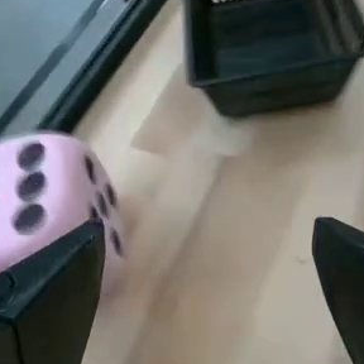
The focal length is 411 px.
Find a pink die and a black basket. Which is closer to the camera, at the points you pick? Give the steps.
Pink die: at (25, 216), depth ≈ 19.9 cm
Black basket: at (273, 19), depth ≈ 33.7 cm
Compare the depths: 19.9 < 33.7
Answer: pink die
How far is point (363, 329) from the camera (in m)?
0.083
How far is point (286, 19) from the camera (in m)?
0.333
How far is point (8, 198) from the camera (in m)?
0.208
